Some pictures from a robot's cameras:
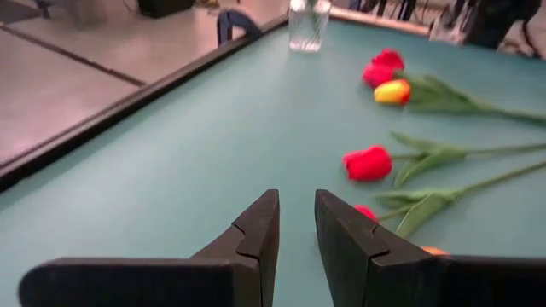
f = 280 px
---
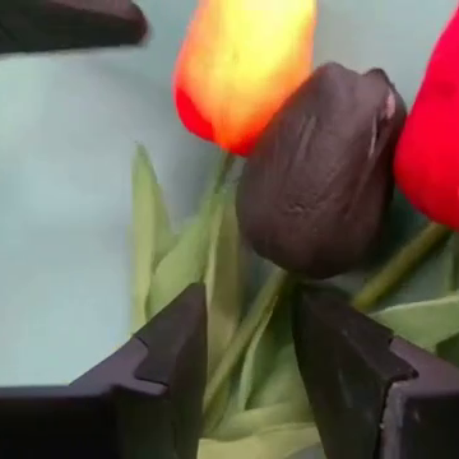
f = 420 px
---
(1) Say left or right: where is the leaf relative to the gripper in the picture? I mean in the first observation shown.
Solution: Right
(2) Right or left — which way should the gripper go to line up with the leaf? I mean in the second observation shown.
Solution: Left
